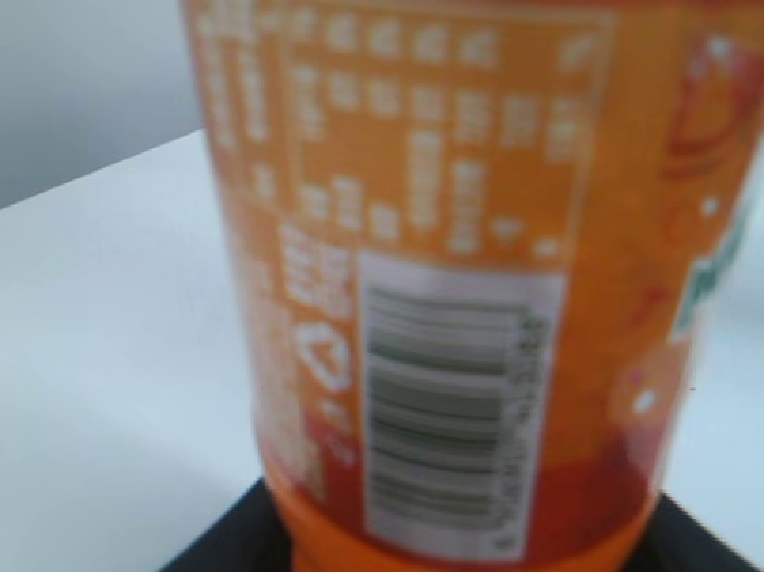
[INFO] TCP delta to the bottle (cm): right: 0.1, up: 6.3, back: 5.5
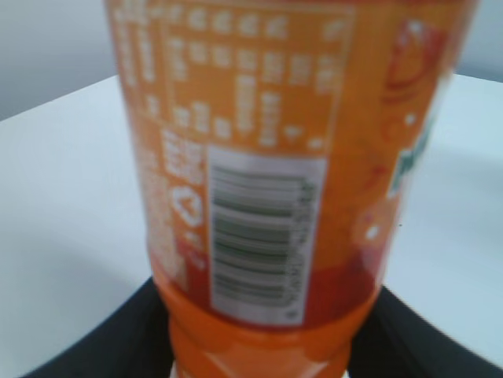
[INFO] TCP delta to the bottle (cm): right: 0.1, up: 6.3, back: 5.5
